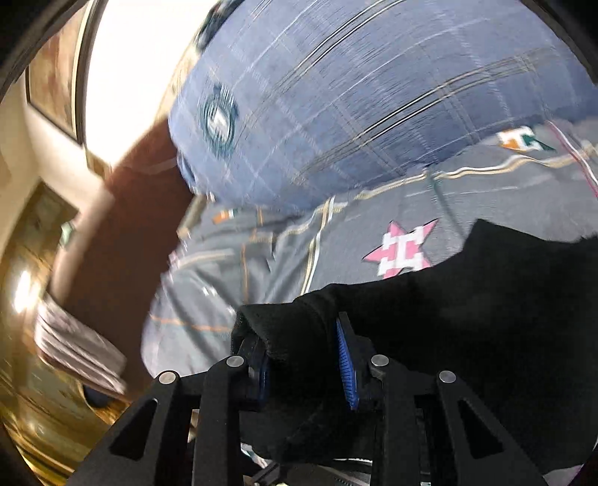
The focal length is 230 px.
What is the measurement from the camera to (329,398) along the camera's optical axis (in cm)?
10.7

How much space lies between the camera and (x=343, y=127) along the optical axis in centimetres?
32.0

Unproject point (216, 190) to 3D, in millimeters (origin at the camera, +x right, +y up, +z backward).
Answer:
(-233, 176, -560)

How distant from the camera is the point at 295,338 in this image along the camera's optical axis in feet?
0.348

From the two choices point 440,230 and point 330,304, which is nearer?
point 330,304

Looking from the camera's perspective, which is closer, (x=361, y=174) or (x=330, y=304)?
(x=330, y=304)

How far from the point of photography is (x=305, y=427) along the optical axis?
4.04 inches

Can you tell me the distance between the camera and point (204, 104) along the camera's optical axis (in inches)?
15.47

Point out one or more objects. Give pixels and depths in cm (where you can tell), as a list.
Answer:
- pants (486, 318)
- pink star (404, 250): 24.9 cm

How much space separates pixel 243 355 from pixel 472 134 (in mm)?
380

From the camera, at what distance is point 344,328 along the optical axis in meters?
0.107

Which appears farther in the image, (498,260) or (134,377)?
(134,377)

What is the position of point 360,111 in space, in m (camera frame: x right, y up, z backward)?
(0.083, 0.219, -0.289)

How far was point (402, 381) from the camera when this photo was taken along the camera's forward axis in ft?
0.223

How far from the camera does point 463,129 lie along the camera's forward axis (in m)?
0.237

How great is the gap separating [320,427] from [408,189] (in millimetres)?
311

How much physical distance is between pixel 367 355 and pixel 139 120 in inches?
47.62

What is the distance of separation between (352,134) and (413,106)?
110mm
